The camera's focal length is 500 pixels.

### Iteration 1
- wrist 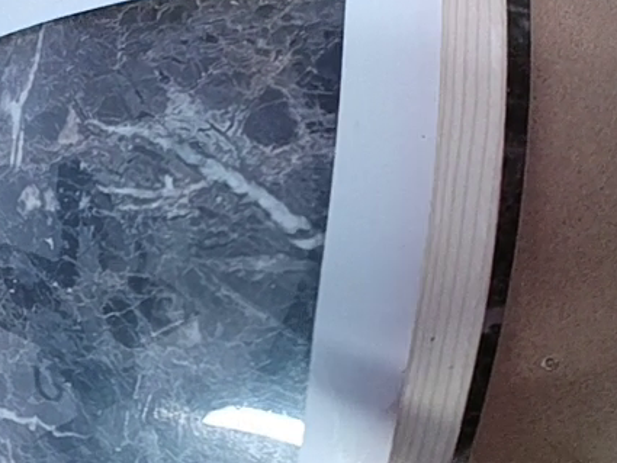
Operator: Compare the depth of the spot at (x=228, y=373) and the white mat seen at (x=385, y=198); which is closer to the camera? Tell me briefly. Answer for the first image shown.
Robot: Should be the white mat seen at (x=385, y=198).

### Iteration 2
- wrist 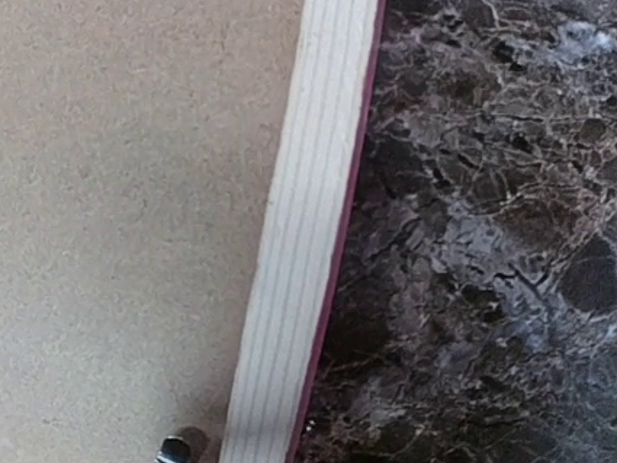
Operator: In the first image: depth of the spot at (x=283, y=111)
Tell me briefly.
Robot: Around 0.135 metres.
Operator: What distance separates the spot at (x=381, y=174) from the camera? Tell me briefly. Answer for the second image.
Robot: Roughly 0.109 metres from the viewpoint.
